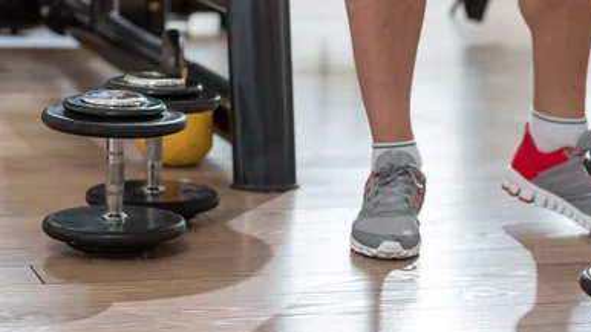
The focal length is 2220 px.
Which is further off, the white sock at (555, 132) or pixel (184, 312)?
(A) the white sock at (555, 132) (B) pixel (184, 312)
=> A
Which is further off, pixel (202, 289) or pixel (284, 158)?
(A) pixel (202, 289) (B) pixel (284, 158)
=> B
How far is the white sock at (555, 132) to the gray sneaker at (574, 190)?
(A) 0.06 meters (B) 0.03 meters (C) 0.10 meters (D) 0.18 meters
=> C
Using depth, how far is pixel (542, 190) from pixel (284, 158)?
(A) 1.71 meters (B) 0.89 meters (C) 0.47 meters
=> C
